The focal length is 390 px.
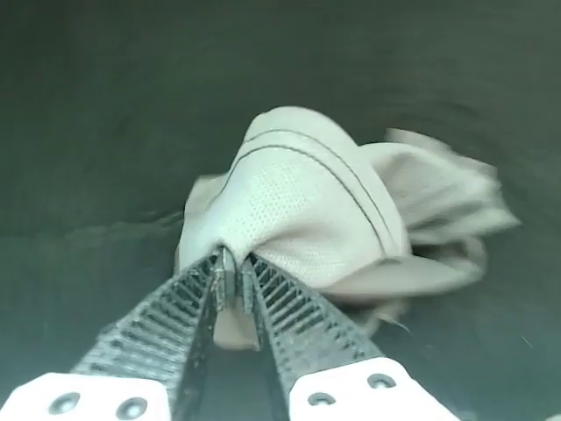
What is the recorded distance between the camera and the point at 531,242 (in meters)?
0.262

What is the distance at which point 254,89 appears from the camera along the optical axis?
11.94 inches

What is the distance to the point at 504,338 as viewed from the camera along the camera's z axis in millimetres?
257

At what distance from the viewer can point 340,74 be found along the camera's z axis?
0.296 meters

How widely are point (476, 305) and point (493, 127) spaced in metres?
0.122

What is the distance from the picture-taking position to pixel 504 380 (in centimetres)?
25.4

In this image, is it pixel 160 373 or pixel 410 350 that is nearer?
pixel 160 373

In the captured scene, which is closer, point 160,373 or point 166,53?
point 160,373

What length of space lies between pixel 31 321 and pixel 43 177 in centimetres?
11.3

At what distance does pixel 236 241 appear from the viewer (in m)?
0.131

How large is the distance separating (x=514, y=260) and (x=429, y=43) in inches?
6.46

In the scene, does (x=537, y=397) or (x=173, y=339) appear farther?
(x=537, y=397)

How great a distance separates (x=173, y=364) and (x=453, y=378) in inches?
9.28

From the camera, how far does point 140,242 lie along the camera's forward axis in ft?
0.992

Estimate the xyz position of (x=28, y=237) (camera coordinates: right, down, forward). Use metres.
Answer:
(-0.199, 0.024, 0.314)

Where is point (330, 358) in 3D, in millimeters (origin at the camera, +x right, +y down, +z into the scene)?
(11, 33, 87)

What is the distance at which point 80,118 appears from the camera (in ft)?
1.056
